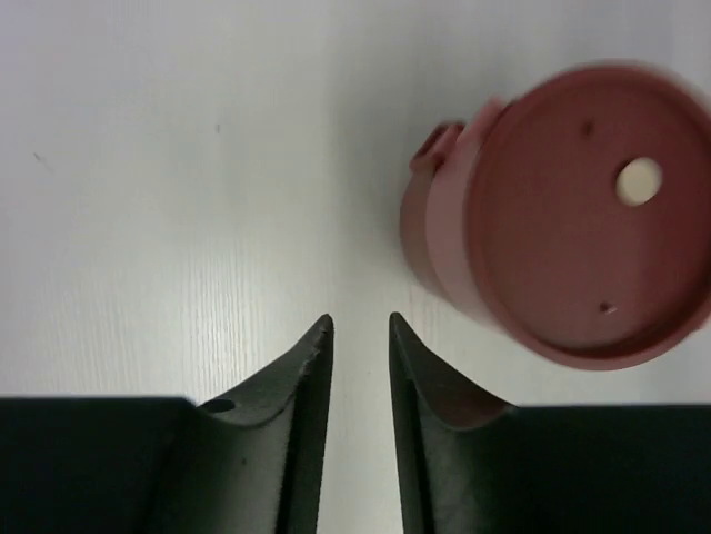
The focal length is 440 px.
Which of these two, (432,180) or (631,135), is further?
(432,180)

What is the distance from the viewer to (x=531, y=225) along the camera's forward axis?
0.681 feet

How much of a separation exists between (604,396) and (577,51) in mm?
308

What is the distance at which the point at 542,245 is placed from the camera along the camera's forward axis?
20.9 cm

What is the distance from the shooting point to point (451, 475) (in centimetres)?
5.3

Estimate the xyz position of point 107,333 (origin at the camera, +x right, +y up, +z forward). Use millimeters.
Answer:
(-196, -50, 333)

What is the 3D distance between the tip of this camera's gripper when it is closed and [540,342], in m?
0.10

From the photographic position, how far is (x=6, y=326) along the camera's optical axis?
1.056ft

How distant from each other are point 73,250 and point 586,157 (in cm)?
34.6

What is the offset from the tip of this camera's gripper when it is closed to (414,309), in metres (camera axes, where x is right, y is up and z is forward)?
(0.046, -0.016, 0.217)

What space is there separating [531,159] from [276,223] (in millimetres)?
204

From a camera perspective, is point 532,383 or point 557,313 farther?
point 532,383

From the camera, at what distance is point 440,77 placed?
35.1 centimetres

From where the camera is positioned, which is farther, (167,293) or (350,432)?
(350,432)

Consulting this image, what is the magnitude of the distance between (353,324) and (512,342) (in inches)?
5.60

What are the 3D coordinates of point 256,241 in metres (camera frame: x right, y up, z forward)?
(-0.083, 0.021, 0.343)

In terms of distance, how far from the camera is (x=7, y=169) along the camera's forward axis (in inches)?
12.39

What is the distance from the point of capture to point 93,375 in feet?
1.10

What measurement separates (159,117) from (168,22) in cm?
7.0

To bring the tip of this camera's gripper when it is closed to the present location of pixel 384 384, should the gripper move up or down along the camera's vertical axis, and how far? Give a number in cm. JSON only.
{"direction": "down", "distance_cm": 7.9}

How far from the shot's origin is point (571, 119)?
20.3 cm

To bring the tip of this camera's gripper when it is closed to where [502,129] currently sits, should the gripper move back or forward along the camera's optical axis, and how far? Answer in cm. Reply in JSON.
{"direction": "forward", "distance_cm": 4.7}

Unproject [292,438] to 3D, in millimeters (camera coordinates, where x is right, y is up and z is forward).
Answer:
(-12, -28, 72)

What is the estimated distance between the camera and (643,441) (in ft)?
0.10

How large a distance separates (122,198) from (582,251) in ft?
1.03

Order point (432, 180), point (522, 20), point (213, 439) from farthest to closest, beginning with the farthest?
1. point (522, 20)
2. point (432, 180)
3. point (213, 439)

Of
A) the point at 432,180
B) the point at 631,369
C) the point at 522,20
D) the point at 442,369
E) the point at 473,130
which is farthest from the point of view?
the point at 631,369
